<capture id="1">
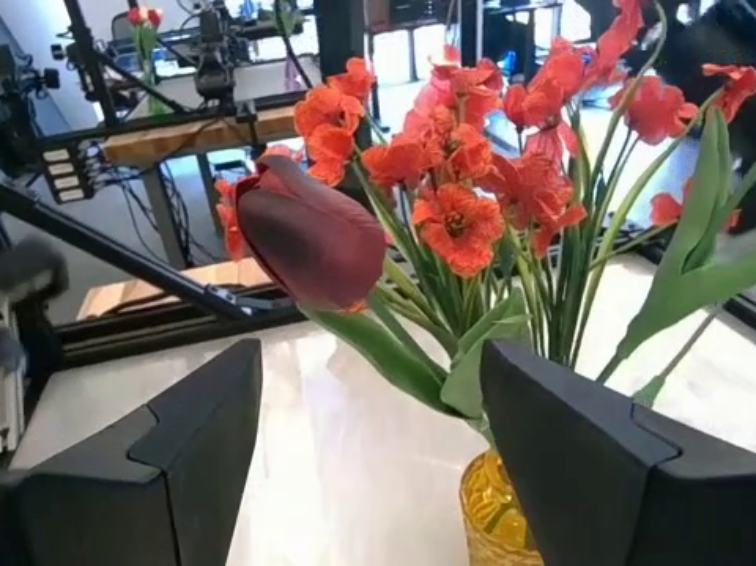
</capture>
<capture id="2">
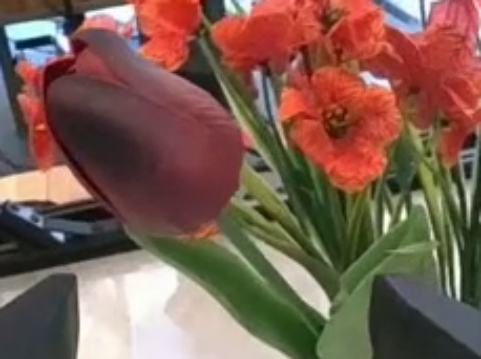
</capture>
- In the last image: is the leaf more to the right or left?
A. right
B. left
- A.
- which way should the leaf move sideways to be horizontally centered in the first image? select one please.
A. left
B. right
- A.
